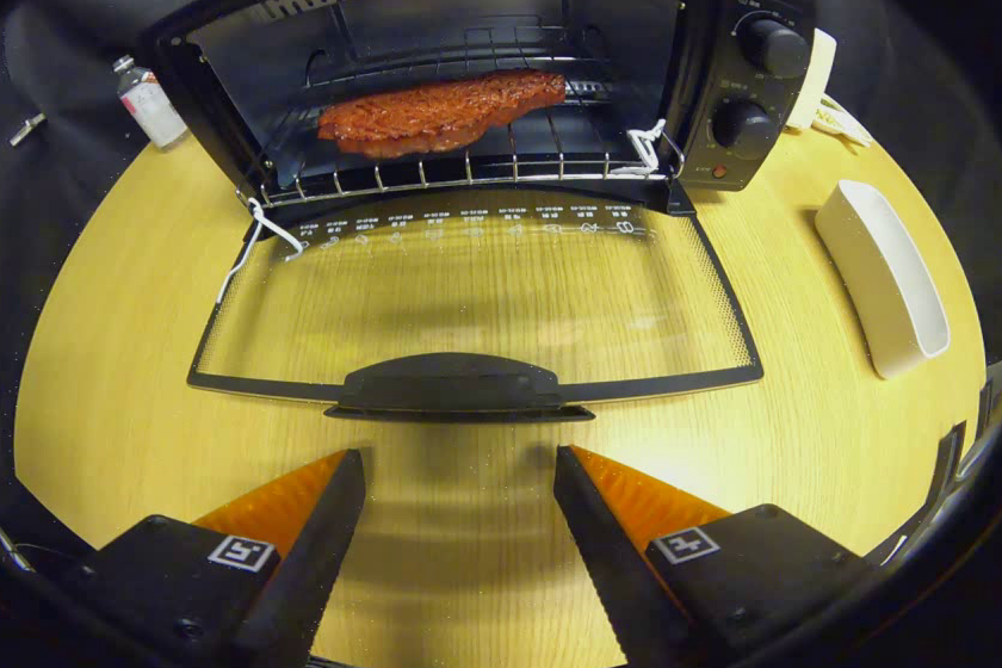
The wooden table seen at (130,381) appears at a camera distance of 24 cm.
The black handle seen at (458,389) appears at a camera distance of 18 cm.
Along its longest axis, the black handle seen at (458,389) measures 11 cm.
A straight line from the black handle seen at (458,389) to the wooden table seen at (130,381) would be 28 cm long.
